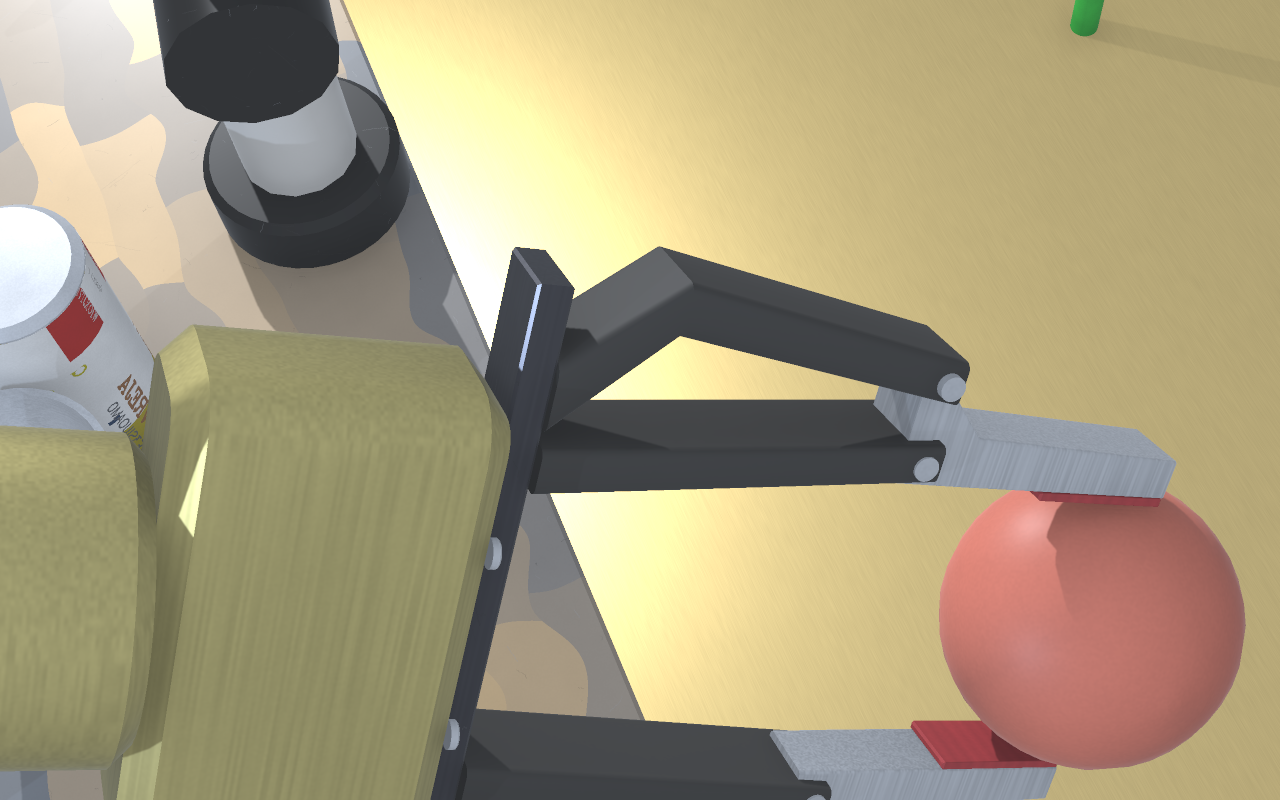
How far does the can at column 67, row 323 sit from the spot at pixel column 228, row 194?
a) 7.0 cm b) 13.9 cm

b

how far is the spot at pixel column 1066, row 134 from the ball at column 1091, row 627 in real life
a) 308.4 cm b) 153.0 cm c) 75.9 cm

b

How far is the spot at pixel column 1186, row 600 to the spot at pixel column 271, row 66?
a) 51.0 cm b) 108.2 cm

a

